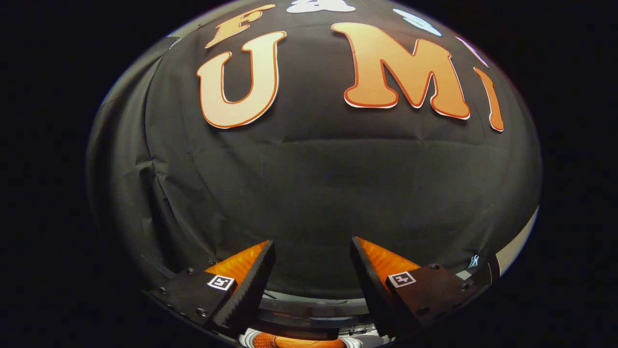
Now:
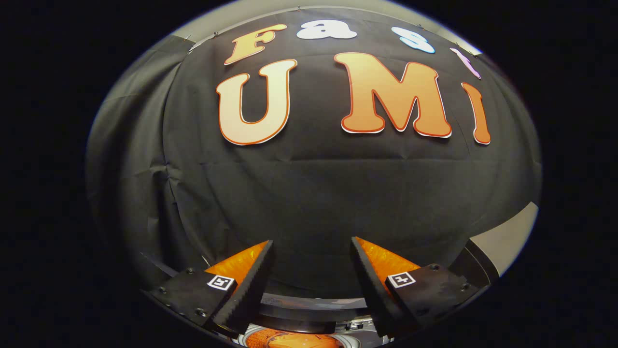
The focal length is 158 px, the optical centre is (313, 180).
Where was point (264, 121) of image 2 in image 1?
[249, 98]
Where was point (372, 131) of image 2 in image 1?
[382, 106]
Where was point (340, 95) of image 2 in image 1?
[341, 63]
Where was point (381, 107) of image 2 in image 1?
[392, 79]
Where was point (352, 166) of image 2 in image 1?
[358, 148]
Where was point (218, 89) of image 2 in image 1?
[198, 72]
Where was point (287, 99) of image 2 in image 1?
[275, 72]
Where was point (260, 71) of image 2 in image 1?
[244, 47]
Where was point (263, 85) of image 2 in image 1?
[246, 61]
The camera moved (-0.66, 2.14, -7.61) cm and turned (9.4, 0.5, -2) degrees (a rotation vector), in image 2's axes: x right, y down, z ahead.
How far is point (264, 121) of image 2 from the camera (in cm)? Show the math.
Same point in image 1: (249, 98)
Lens distortion: too large to triangulate
Depth ≈ 43.1 cm
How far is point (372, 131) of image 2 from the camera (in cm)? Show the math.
Same point in image 1: (382, 106)
Lens distortion: too large to triangulate
Depth ≈ 39.1 cm
